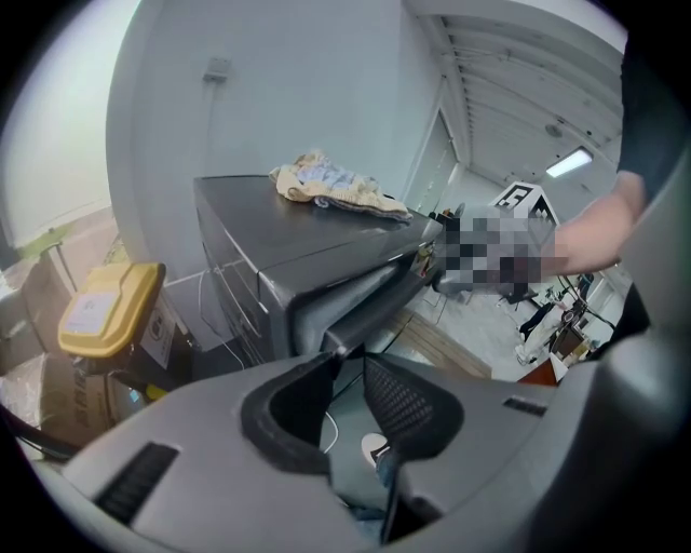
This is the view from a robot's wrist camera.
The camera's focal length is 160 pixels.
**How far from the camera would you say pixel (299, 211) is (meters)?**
0.218 meters

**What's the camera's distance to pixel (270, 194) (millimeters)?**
257 millimeters

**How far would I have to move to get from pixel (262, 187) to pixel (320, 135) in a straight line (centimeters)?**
62.6 centimeters

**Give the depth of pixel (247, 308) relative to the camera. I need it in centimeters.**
14.4 centimeters

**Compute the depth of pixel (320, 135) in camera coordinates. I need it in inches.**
25.8 inches

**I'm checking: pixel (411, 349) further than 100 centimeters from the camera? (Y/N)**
Y

